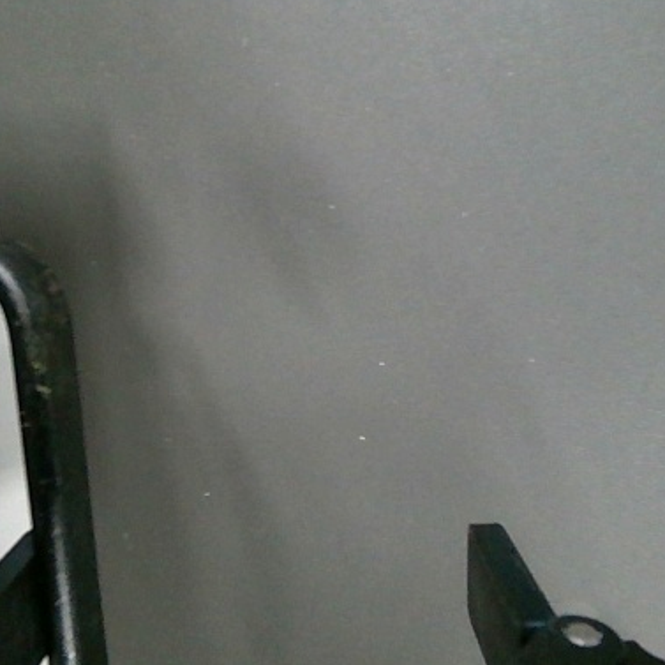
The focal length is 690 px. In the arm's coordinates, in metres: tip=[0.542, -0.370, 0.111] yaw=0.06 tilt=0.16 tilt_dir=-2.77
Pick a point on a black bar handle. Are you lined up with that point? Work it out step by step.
Black bar handle: pixel (46, 464)
Going straight down, the gripper lands at: (333, 423)
Offset right in the image: about -0.031 m
Offset up in the image: about 0.042 m (measured in the arm's xy plane; from this camera angle, the point appears below the landing spot)
Image right, in the arm's axes = (cos(yaw), sin(yaw)) = (cos(0.06), sin(0.06)) = (0.998, 0.060)
Image up, in the arm's axes = (-sin(yaw), cos(yaw)) = (-0.060, 0.998)
Move = offset right * image right + offset up * image up = -0.031 * (0.998, 0.060) + 0.042 * (-0.060, 0.998) = (-0.033, 0.040) m
Target = tip + move = (0.542, -0.370) + (-0.033, 0.040) = (0.509, -0.330) m
Distance to move = sqrt((-0.033)^2 + 0.040^2) = 0.052 m
Lined up (within 0.02 m)? 0.052 >= 0.02, so no
